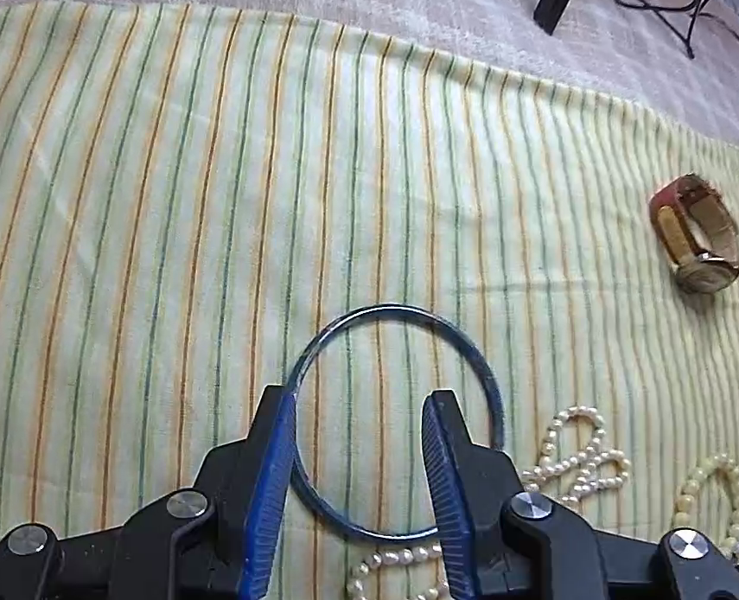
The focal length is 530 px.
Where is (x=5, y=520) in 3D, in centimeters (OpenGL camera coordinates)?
(-8.8, -5.5, -9.9)

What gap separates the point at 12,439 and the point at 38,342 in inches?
1.02

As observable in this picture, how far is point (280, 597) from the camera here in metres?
0.121

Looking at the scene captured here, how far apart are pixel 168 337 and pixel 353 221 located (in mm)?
66

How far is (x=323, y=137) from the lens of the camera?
167mm

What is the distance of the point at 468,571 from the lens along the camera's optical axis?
0.070m

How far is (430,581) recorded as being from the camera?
13.7 centimetres

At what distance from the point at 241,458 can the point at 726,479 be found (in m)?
0.225

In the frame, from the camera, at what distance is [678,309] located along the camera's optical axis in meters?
0.215

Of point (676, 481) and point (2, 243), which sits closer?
point (2, 243)

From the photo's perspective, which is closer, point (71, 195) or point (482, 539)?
point (482, 539)

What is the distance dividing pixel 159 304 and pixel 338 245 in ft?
0.182

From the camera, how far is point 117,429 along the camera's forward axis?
118 mm

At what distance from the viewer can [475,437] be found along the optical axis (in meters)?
0.157

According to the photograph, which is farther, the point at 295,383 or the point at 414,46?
the point at 414,46

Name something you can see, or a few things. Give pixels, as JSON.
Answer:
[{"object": "brown-strap watch", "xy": [699, 234]}, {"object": "blue bangle", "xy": [397, 424]}, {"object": "pearl necklace", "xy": [570, 468]}]

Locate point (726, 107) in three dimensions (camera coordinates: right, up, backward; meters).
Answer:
(0.278, 0.143, -0.324)

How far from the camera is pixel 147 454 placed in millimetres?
120
